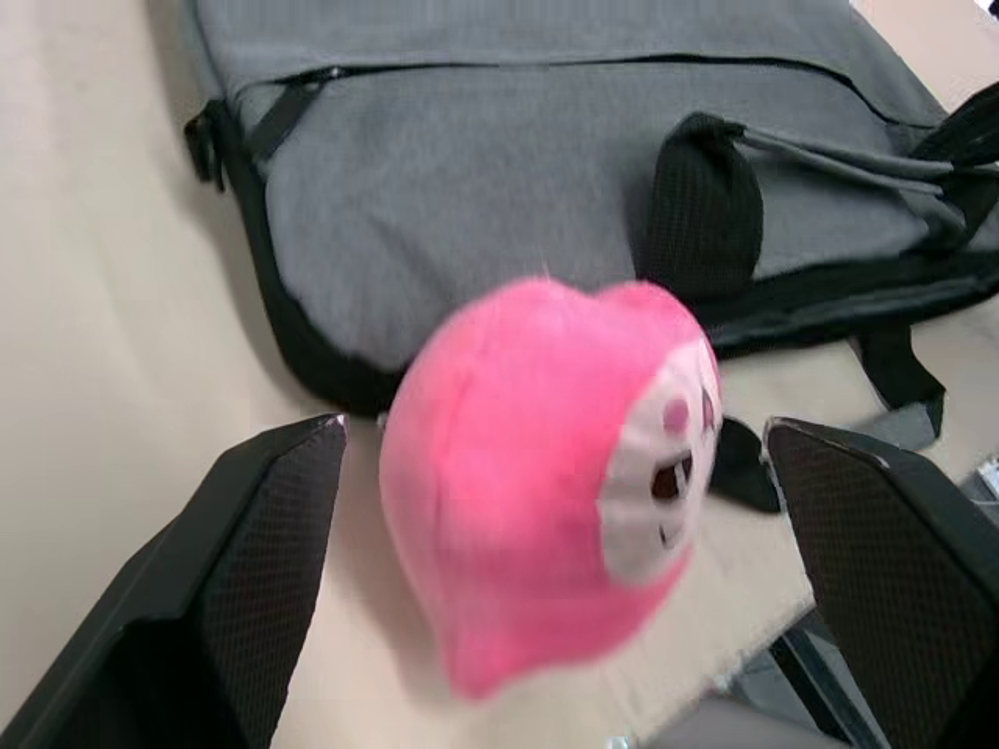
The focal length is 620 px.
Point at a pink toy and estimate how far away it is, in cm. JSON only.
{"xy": [547, 484], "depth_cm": 10.7}
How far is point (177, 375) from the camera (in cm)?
14.4
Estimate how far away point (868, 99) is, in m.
0.276
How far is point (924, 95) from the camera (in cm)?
31.1
